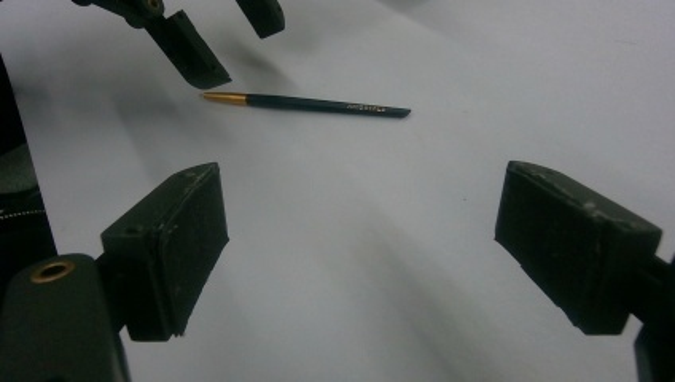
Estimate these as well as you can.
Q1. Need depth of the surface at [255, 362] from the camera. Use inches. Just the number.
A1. 5.8

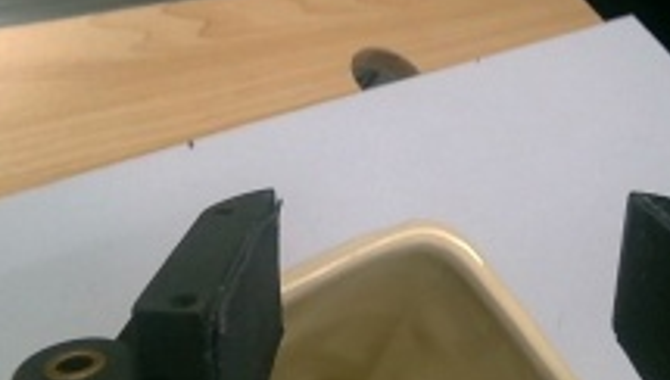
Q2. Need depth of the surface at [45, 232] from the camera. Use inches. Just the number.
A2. 10.1

